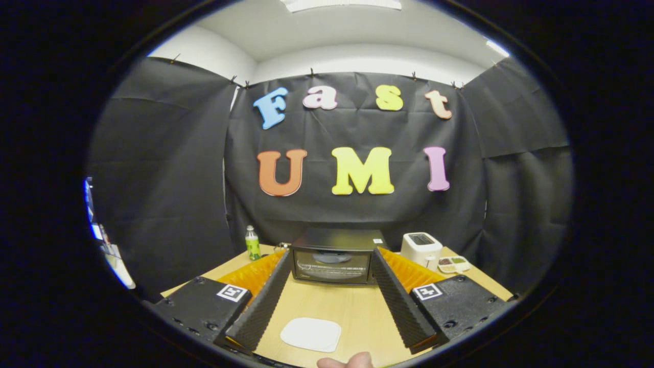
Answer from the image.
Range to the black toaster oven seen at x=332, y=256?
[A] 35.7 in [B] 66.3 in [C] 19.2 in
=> C
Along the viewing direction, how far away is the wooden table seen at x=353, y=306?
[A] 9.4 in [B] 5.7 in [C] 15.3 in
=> C
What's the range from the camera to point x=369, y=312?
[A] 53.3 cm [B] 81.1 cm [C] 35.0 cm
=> C
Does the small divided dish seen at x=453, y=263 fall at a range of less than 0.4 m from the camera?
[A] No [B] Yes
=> A
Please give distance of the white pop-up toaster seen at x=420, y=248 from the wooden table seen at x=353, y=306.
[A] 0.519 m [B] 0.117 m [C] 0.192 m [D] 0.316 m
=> D
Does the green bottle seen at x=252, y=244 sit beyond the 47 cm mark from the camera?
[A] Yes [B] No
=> A
